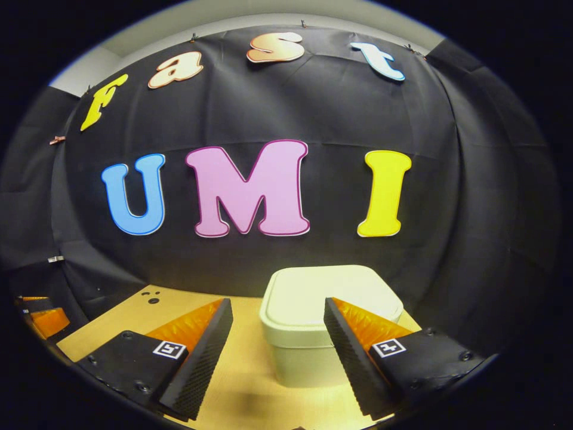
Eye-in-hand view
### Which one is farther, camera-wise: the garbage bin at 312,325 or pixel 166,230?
pixel 166,230

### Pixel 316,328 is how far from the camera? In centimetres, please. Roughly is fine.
18

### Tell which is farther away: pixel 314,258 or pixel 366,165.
pixel 314,258

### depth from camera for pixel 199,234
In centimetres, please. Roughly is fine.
58

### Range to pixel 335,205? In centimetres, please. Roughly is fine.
54

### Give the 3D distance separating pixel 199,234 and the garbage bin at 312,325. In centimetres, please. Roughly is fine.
50

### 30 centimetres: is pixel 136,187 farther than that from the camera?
yes

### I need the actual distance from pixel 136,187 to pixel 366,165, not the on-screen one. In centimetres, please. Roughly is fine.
74

